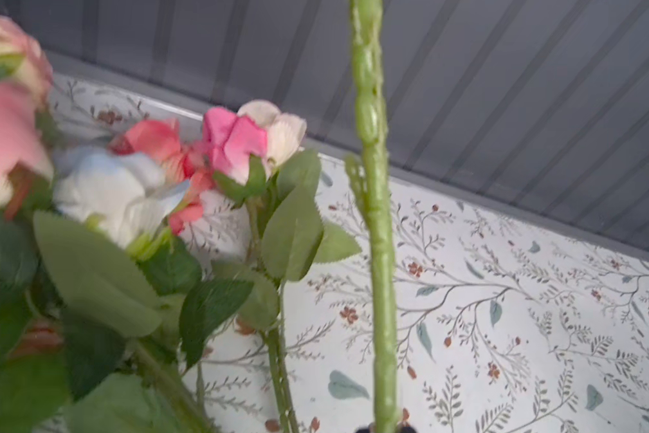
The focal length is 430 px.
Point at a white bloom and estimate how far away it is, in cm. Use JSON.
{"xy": [285, 126], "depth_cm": 35.9}
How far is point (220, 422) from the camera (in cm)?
25.6
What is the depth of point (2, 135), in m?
0.174
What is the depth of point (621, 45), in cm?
43.9
